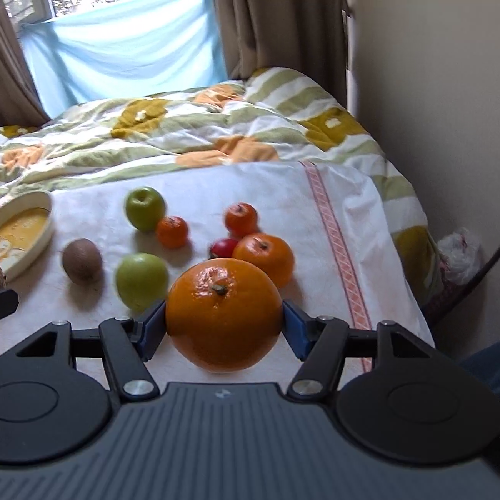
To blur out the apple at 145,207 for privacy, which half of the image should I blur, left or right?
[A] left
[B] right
[A]
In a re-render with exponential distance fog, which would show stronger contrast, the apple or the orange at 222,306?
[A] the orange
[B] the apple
[A]
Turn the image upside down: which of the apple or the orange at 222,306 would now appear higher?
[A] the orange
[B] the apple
[A]
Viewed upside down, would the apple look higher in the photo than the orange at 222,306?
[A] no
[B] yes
[A]
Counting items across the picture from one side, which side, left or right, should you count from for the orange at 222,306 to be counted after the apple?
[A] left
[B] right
[A]
